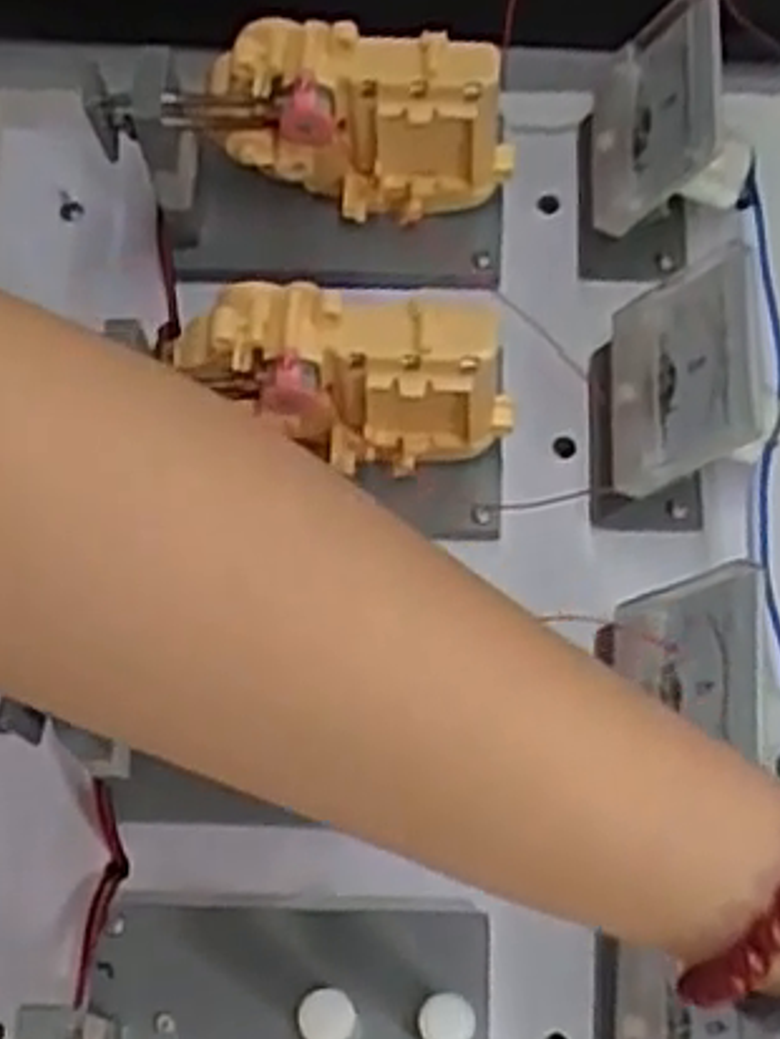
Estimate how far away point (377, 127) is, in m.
0.47
